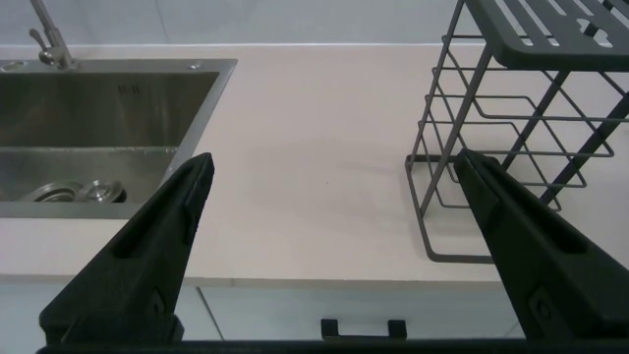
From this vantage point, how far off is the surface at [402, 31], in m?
It's 0.724 meters away.
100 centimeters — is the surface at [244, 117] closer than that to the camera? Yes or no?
yes
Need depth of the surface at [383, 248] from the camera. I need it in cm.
33.0 centimeters.
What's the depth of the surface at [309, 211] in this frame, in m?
It's about 0.364 meters away.
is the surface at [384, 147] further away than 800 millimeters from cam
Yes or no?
no
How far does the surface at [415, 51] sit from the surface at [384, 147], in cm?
approx 36.7 centimeters
